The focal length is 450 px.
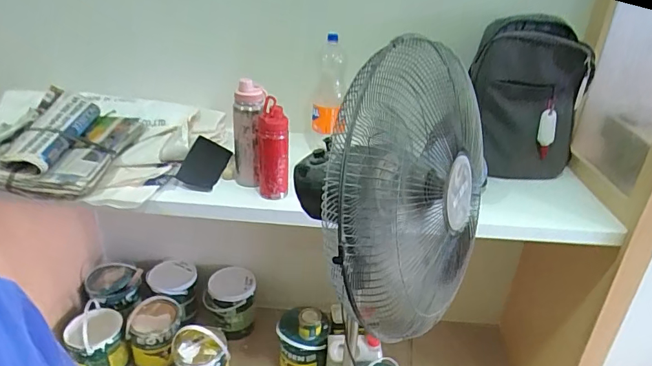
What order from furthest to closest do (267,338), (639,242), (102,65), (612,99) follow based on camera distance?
(267,338), (612,99), (102,65), (639,242)

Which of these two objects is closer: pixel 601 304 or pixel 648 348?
pixel 601 304

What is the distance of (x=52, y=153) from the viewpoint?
1076 millimetres

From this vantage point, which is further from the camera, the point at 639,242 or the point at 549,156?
the point at 549,156

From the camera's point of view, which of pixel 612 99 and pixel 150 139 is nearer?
pixel 150 139

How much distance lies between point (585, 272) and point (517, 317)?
0.340 meters

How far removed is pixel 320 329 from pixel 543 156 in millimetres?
872

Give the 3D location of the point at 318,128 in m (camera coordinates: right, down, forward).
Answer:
(-0.021, -0.166, 1.367)

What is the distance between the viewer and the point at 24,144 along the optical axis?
1076 mm

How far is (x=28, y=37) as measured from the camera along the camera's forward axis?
123.8 centimetres

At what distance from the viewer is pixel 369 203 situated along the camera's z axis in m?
0.697

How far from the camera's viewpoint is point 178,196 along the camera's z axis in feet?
3.543

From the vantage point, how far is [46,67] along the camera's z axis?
1289 millimetres

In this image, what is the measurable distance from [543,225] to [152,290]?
125.5 centimetres

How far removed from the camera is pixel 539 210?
1185 mm

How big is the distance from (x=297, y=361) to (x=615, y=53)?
137.4 centimetres

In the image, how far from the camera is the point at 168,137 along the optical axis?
1.173m

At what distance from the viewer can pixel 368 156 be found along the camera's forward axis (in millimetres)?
734

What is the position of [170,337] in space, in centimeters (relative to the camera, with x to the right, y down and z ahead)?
(-49.7, 49.7, 145.2)

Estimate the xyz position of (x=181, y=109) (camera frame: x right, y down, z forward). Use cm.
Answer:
(-41.5, -21.1, 129.3)

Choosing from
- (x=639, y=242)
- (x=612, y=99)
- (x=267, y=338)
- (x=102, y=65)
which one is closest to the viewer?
(x=639, y=242)

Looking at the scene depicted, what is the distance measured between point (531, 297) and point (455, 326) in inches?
12.80

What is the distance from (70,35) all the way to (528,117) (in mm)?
1284
